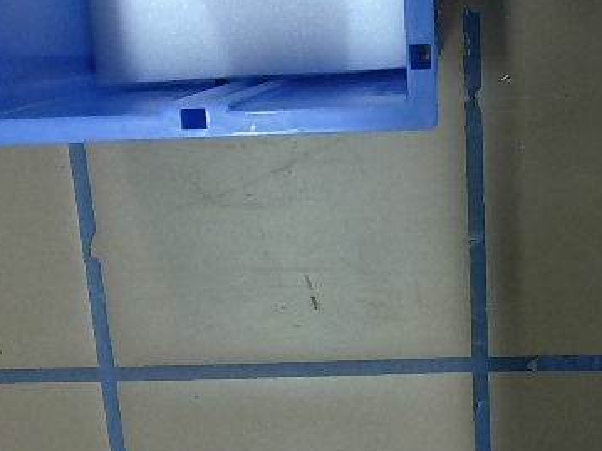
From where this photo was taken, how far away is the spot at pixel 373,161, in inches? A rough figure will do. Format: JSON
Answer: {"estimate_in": 18}
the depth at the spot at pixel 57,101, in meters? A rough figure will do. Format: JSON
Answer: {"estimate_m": 0.40}
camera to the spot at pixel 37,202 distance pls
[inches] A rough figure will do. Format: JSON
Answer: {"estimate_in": 20}
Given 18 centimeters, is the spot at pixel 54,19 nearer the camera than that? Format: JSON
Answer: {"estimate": false}
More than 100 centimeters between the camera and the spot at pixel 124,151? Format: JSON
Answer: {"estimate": false}
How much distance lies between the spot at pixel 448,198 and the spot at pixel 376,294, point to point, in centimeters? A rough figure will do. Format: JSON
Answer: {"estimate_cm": 8}
